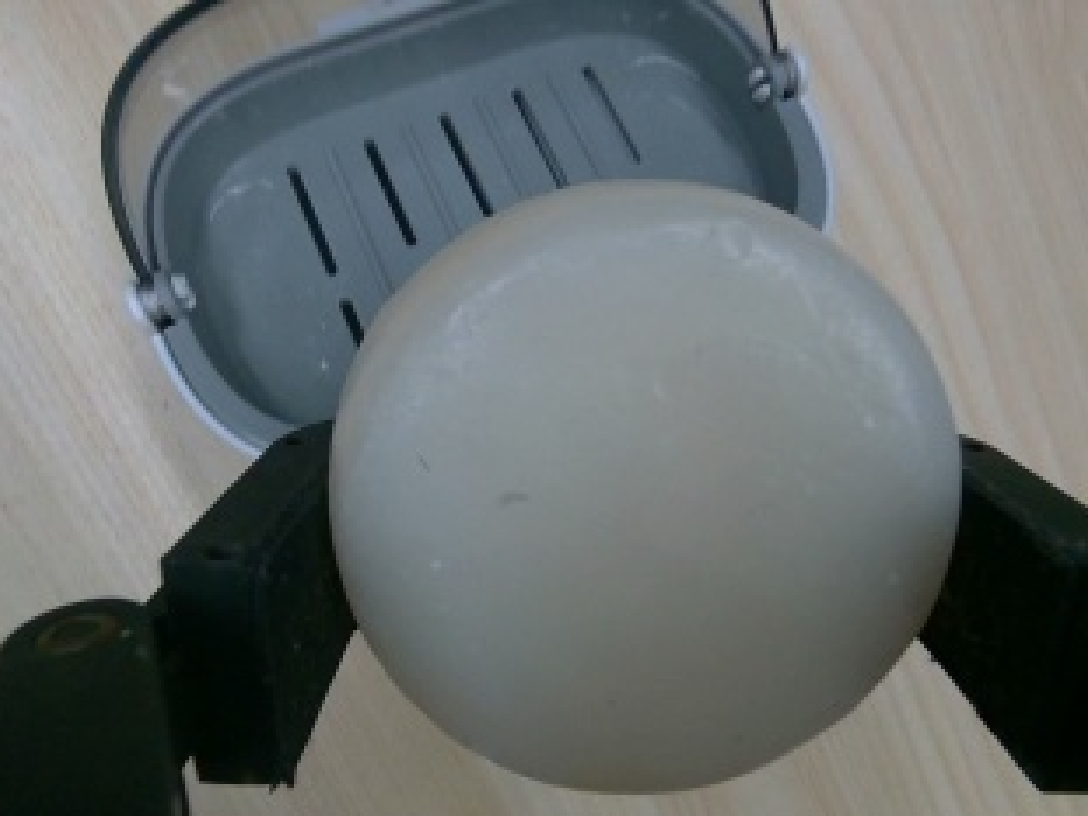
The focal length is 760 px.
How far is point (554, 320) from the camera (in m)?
0.069
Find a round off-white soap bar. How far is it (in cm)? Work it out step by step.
Position in the image: (645, 464)
Edges: (421, 704), (856, 268)
Size in the image = √((856 − 421)² + (704 − 268)²) = 616 px
Real size ≈ 6.3 cm
Distance = focal length × real size / size in the image = 760 × 6.3 / 616 = 7.8 cm
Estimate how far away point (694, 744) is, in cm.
8.0
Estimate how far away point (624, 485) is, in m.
0.073
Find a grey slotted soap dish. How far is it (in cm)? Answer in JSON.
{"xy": [362, 141], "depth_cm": 15.0}
